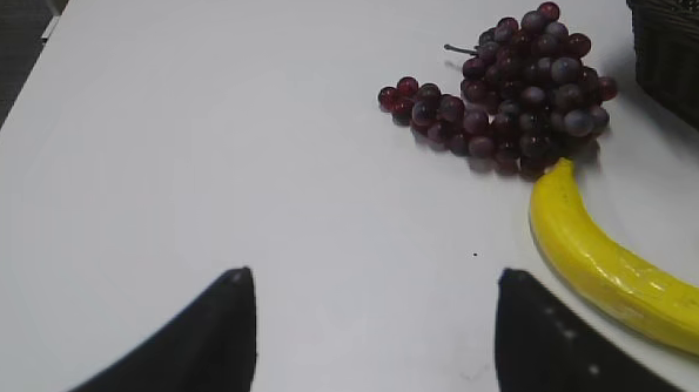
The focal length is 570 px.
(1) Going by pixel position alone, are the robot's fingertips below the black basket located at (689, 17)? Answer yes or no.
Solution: Yes
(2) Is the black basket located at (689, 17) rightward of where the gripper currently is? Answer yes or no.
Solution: Yes
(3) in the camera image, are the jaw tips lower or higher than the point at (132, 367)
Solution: Higher
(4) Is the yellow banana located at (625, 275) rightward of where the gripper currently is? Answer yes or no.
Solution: Yes
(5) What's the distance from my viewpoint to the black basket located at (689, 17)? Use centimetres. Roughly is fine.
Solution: Roughly 39 cm
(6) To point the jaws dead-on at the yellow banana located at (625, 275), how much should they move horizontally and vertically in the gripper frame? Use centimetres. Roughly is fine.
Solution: 15 cm to the right; 11 cm down
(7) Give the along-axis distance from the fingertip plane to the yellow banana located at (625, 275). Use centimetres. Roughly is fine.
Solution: Roughly 20 cm
